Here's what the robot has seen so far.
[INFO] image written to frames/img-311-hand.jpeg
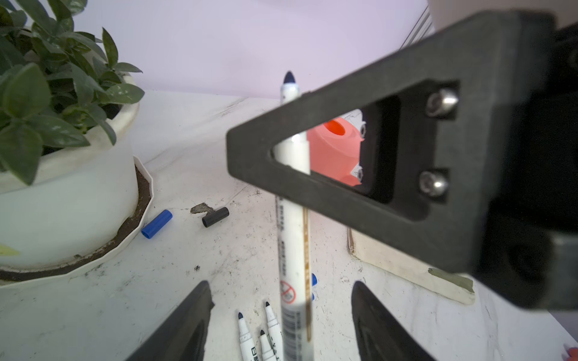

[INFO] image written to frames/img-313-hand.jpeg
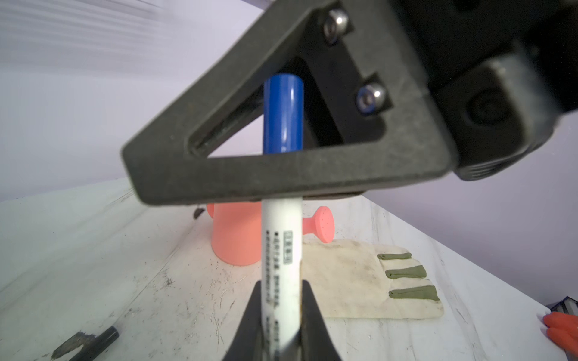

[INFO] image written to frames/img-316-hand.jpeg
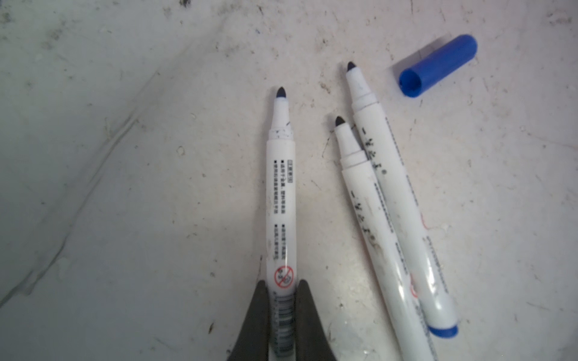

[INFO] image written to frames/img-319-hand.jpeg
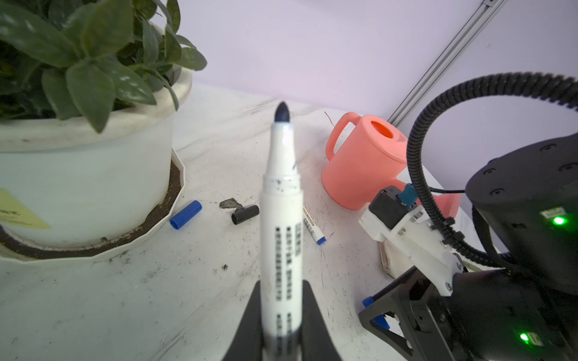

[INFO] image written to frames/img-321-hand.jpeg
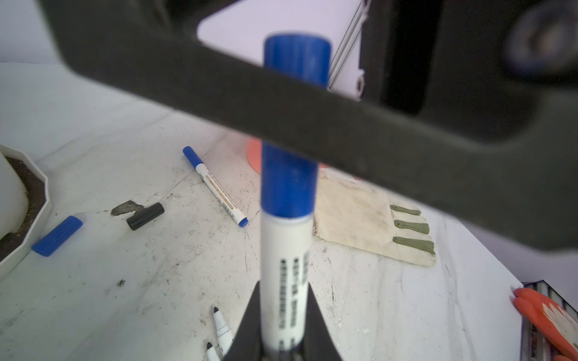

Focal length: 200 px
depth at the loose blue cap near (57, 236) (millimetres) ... 184
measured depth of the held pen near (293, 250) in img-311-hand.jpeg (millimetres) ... 74
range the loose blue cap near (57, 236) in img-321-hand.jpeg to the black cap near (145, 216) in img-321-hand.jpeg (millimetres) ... 67
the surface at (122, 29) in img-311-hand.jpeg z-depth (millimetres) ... 321
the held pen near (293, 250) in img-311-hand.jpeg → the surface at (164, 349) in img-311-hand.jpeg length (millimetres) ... 48
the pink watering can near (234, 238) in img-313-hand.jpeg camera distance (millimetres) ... 292
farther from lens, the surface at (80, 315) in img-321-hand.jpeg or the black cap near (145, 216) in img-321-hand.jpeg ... black cap near (145, 216) in img-321-hand.jpeg
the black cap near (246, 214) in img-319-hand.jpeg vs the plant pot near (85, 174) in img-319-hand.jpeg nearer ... plant pot
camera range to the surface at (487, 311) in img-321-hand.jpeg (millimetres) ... 338
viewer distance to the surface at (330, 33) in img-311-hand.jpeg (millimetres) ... 480
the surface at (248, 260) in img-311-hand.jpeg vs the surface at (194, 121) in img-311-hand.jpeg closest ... surface at (248, 260) in img-311-hand.jpeg
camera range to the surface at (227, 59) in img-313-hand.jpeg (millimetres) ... 53
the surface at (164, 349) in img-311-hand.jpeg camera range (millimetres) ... 61
